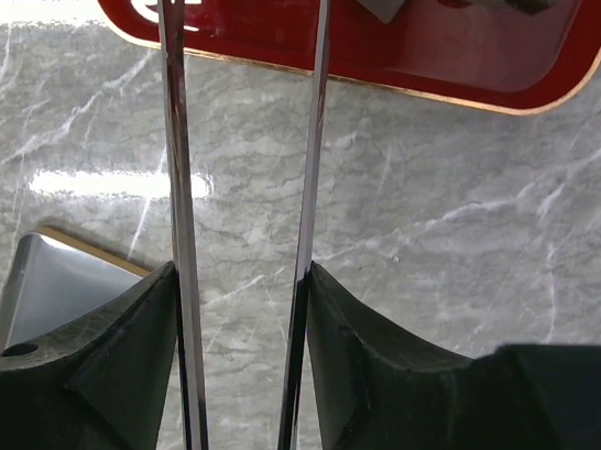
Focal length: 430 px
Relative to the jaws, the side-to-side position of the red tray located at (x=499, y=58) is 13 cm right.
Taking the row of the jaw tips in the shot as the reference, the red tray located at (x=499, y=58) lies above it.
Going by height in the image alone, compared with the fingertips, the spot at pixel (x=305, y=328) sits lower.
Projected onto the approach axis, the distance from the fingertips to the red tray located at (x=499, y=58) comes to 12 cm.
